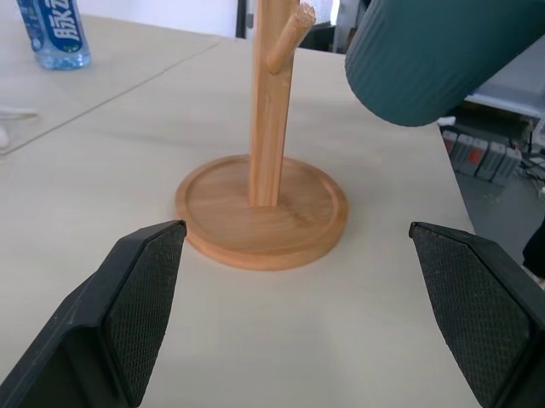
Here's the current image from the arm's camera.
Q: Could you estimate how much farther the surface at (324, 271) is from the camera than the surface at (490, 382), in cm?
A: Approximately 15.2 cm.
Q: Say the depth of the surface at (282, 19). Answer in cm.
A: I'd say 17.6 cm.
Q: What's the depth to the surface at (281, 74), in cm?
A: About 19.3 cm from the camera.
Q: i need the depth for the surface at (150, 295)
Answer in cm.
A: The camera is 7.5 cm from the surface at (150, 295).
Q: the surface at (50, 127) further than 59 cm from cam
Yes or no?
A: no
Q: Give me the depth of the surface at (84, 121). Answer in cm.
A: Somewhere near 35.5 cm.
